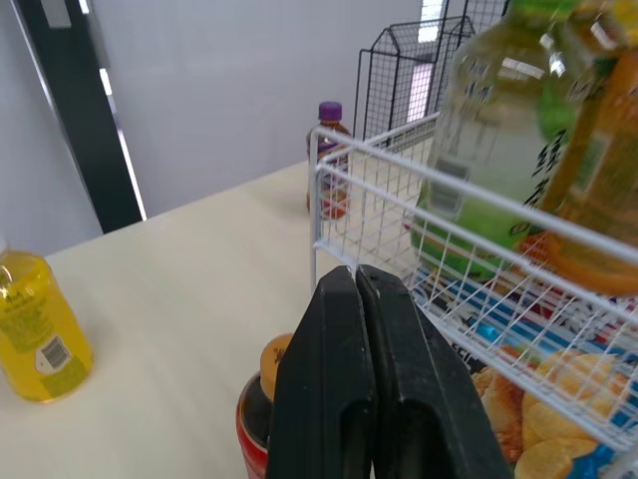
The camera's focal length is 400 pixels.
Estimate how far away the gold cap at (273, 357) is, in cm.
17.6
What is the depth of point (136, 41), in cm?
66.5
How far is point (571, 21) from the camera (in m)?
0.168
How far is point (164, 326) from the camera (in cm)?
39.9
